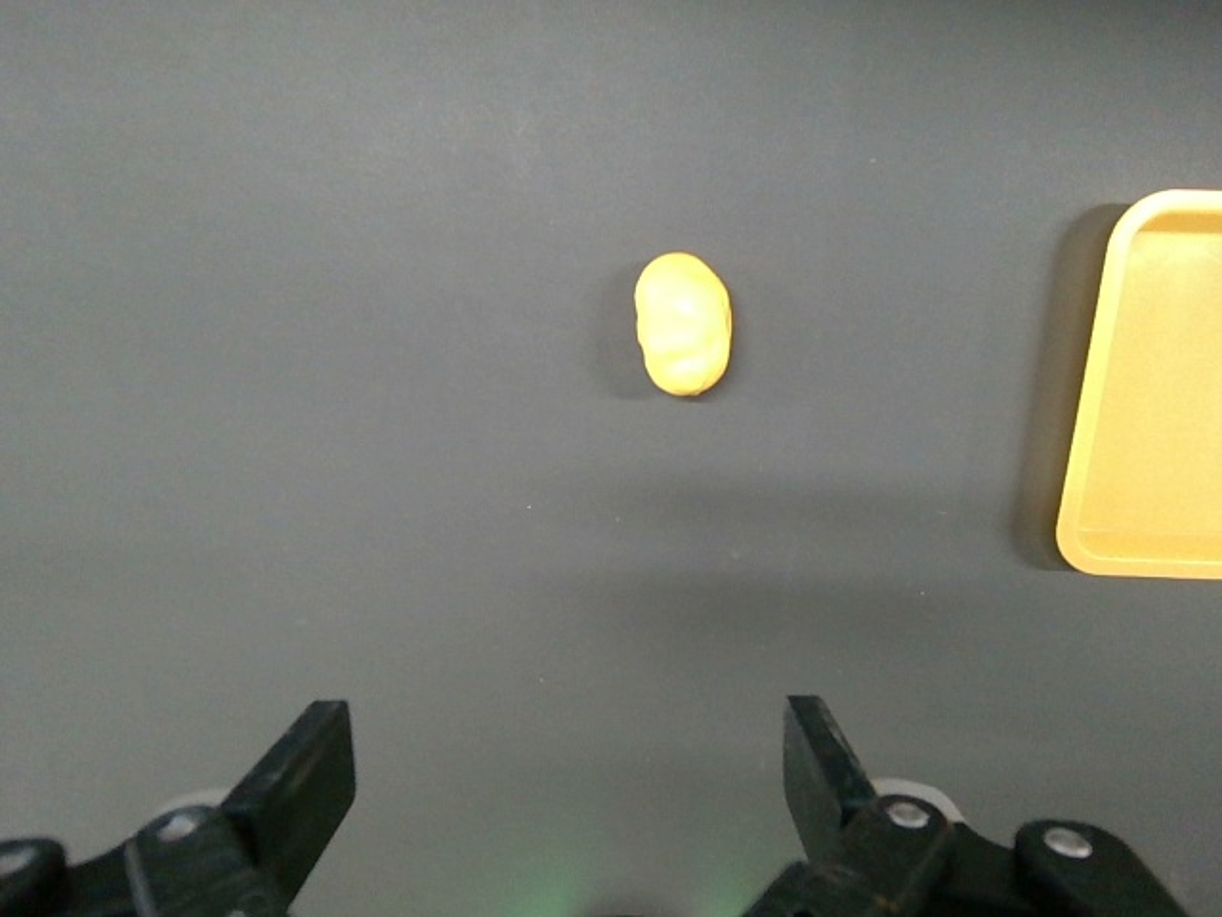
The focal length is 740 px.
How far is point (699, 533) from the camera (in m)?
0.563
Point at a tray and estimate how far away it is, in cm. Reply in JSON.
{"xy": [1146, 381], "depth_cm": 51.9}
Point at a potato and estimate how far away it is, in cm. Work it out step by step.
Location: (684, 323)
Edges: (683, 253), (683, 396)
Apparent size = 396 - 253 = 143 px
True size ~ 9.3 cm
Depth = focal length * true size / apparent size = 740 * 9.3 / 143 = 48.1 cm
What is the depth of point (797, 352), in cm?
52.9
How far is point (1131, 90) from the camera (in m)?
0.482
